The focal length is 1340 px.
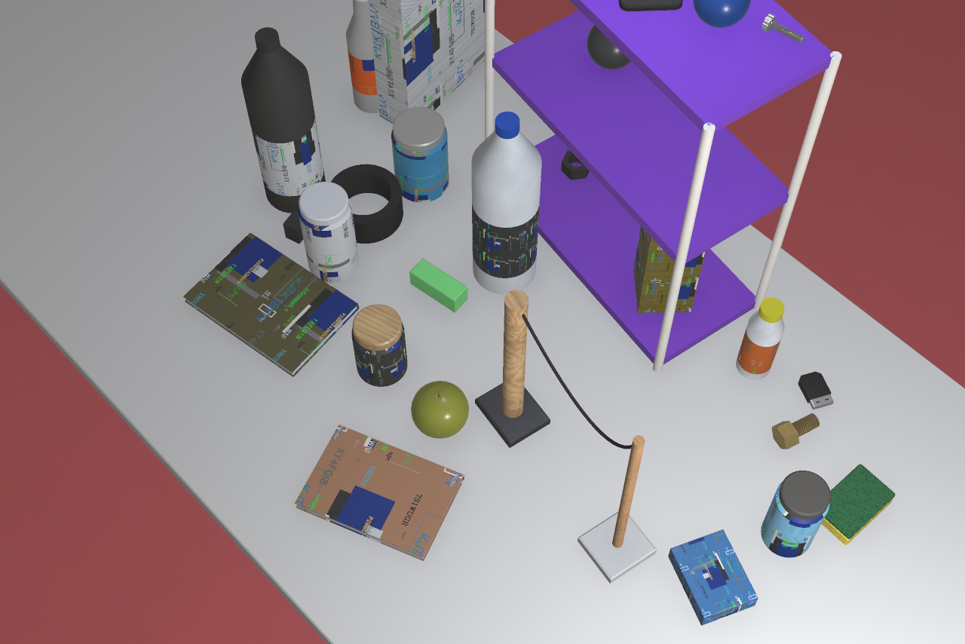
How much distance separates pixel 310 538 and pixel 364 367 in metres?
0.230

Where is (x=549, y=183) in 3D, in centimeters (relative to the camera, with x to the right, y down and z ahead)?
(9.6, -19.9, 193.6)

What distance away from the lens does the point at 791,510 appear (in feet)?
5.068

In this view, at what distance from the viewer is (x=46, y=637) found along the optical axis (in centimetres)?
235.9

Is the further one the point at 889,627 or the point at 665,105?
the point at 665,105

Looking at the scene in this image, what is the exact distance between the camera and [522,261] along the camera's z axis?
1796mm

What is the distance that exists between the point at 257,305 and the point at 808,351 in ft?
2.449

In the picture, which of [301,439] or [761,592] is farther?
[301,439]

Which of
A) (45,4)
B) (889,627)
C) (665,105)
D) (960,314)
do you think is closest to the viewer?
(889,627)

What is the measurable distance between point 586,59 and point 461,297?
14.05 inches

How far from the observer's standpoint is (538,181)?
168.2 centimetres

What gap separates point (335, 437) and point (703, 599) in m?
0.502

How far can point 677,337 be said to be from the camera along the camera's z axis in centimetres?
179.6

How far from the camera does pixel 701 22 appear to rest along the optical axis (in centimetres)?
145.4

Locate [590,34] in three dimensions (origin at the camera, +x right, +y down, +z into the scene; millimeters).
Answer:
(137, -364, 1702)

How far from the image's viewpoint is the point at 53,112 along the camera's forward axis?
202.9cm

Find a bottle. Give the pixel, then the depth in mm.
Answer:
(505, 207), 1685 mm

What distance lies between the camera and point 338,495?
5.498 ft
